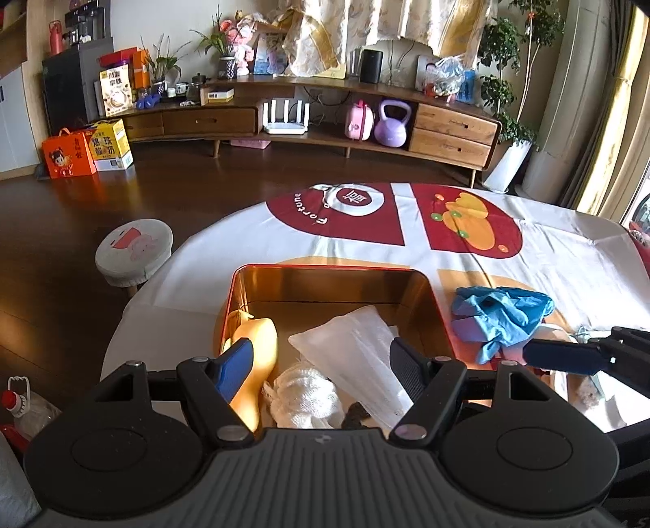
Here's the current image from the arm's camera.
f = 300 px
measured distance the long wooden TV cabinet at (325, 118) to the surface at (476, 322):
1.774 m
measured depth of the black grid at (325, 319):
no black grid visible
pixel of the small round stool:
(133, 251)
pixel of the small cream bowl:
not in view
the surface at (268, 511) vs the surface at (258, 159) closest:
the surface at (268, 511)
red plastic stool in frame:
no
